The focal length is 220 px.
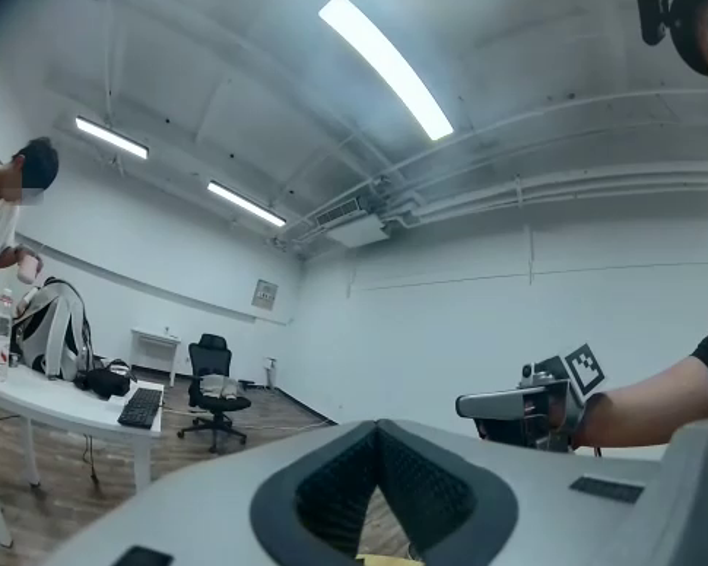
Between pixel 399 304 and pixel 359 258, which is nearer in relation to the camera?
pixel 399 304

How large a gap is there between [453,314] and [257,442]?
2.790 metres

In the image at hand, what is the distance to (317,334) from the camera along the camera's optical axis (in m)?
4.237

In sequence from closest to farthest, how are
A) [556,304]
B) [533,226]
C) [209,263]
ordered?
[556,304] → [533,226] → [209,263]

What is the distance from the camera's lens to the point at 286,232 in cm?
486.4

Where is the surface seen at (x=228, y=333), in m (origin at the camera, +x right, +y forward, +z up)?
(-2.687, 4.363, -1.018)

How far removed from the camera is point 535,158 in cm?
213.4

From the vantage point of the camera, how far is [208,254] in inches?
165.63

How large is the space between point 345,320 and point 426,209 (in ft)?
7.386

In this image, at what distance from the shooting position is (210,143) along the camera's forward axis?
2.922 metres

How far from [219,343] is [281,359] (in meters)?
2.529

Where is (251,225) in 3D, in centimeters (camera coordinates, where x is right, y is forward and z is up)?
(-223.5, 466.5, 127.6)

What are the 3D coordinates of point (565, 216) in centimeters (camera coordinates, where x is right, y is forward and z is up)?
(235.1, 182.0, 82.9)

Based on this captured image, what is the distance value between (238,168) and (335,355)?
352.5cm

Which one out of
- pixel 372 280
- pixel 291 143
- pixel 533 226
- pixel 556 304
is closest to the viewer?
pixel 556 304

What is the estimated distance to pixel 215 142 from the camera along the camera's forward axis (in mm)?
2888

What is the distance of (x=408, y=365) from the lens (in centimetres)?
263.1

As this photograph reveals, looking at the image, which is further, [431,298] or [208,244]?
[208,244]

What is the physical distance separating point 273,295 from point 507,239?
186.95 inches

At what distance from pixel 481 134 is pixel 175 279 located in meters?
5.424

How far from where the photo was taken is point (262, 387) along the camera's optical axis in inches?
182.01

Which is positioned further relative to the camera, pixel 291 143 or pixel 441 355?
pixel 291 143

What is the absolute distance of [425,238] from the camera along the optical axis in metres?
3.183
